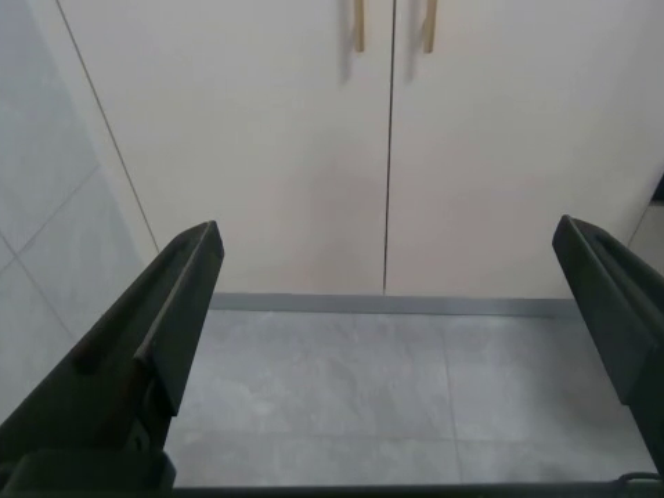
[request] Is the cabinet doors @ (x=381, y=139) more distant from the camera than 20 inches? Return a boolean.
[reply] true
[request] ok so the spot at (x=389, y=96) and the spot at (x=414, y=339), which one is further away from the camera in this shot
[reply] the spot at (x=414, y=339)
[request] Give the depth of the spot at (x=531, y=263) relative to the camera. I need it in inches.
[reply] about 30.7 inches
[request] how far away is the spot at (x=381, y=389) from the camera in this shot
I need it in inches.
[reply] about 33.2 inches
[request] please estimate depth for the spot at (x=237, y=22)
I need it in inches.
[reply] about 21.2 inches
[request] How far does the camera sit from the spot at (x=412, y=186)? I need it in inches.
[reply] about 26.9 inches
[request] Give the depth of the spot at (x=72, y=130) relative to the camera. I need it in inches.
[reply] about 24.4 inches
